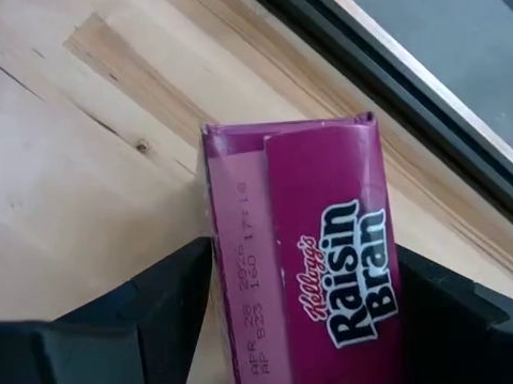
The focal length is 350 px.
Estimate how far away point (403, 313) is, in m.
0.078
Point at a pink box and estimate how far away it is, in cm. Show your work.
Pixel: (307, 256)
Opposite edges: (218, 263), (393, 244)
Span in pixels = √((393 - 218)² + (263 - 244)²) = 176 px
Actual span ≈ 4.0 cm
Depth = focal length × actual span / span in pixels = 350 × 4.0 / 176 = 8.0 cm
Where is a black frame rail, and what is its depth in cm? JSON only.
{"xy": [315, 16], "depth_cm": 21.0}
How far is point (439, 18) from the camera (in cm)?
135.6
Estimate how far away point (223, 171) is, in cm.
7.6
